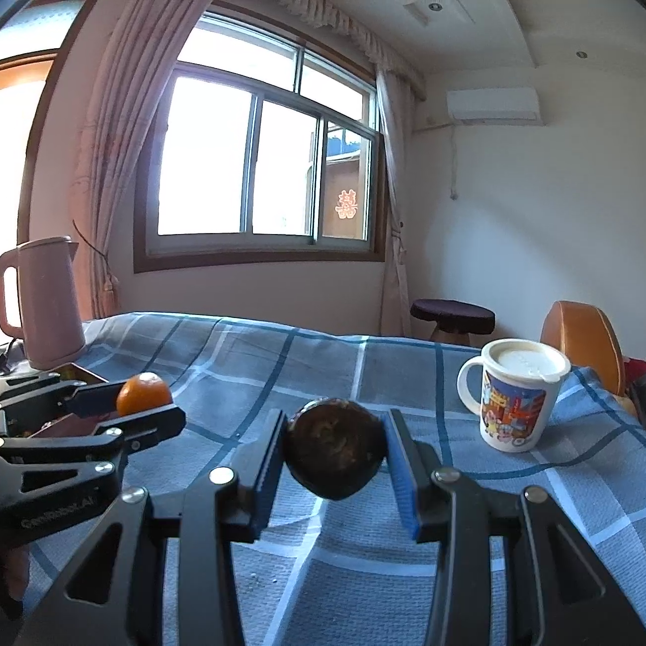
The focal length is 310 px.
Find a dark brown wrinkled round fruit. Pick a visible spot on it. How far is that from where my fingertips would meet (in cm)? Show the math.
Where the fingertips would meet: at (334, 423), depth: about 12.9 cm
Dark brown wrinkled round fruit: at (334, 443), depth: about 10.5 cm
Ahead = object depth - fingertip depth = 10.5 - 12.9 = -2.4 cm
Right of the fingertips: about 0.0 cm
Down from the fingertips: about 0.0 cm
Distance = sqrt(ahead^2 + right^2 + down^2) = sqrt((-2.4)^2 + 0.0^2 + 0.0^2) = 2.4 cm
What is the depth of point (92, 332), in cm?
49.5
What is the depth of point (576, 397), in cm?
27.1
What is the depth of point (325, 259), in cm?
194.2
